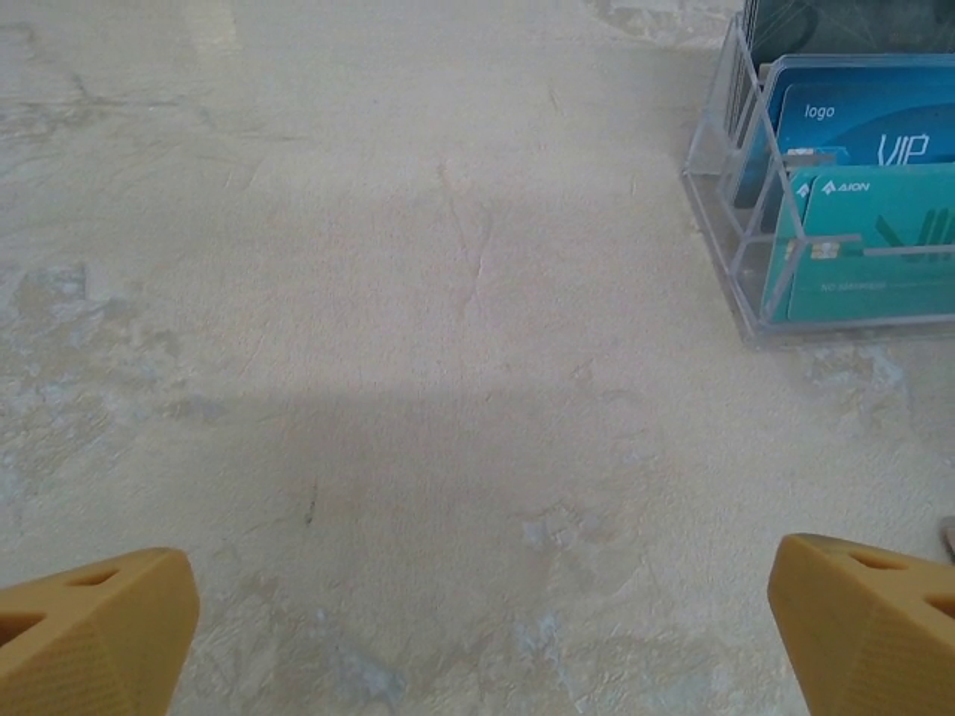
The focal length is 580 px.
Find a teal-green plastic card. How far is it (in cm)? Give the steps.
Location: (900, 208)
Edges: (871, 167), (871, 318)
Apparent size = 318 − 167 = 151 px
True size ≈ 5.8 cm
Distance from the camera = focal length × true size ÷ apparent size = 580 × 5.8 ÷ 151 = 22.3 cm
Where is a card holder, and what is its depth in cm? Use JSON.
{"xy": [731, 220], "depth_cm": 26.0}
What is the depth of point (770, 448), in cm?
21.0
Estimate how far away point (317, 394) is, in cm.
20.7
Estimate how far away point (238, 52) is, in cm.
29.0
